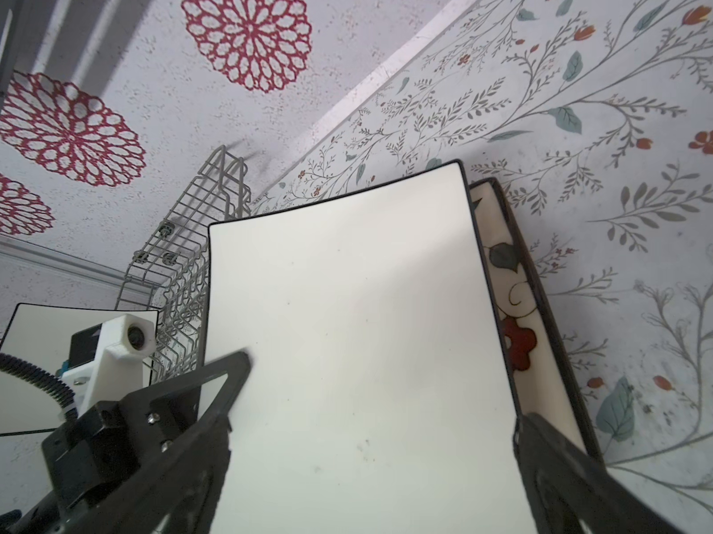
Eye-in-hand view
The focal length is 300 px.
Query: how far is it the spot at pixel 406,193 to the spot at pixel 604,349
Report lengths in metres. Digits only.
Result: 0.162
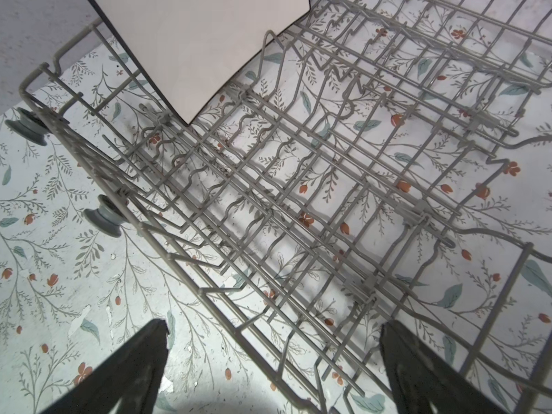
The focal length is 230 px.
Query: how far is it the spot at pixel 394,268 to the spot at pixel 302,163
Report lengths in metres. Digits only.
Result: 0.133
